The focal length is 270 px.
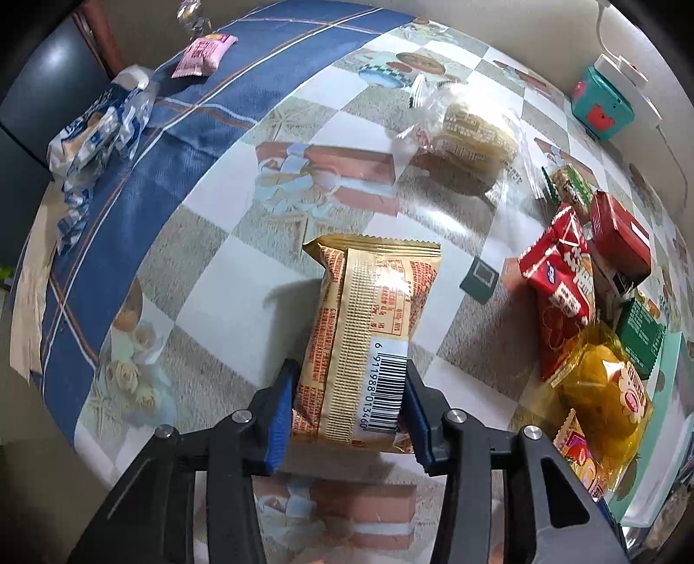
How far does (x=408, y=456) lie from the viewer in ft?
0.389

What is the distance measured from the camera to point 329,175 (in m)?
0.150

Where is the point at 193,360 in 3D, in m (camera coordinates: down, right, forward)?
(0.034, -0.083, 0.125)

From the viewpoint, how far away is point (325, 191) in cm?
14.7

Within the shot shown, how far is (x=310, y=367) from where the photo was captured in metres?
0.098

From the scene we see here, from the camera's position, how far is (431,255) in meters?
0.115

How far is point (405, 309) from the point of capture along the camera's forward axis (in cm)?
10.0

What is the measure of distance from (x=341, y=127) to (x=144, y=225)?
0.153 m

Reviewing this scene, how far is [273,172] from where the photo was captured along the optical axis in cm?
14.9

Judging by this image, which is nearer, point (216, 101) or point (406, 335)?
point (406, 335)

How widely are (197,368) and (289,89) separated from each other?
21.9 centimetres

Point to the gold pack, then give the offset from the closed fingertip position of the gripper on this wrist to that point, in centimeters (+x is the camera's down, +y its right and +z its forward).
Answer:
(369, 334), offset (-2.1, 0.9, -3.3)

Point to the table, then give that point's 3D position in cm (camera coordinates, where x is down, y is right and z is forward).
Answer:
(208,269), at (-1.6, -7.7, 13.6)

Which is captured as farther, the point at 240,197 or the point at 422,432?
the point at 240,197

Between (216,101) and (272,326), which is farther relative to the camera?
(216,101)

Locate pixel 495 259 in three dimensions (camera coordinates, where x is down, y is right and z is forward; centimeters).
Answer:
(-2.4, 9.1, 14.2)

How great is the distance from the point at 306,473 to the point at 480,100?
0.244 m

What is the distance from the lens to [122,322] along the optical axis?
0.127m

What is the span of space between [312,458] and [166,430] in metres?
0.078
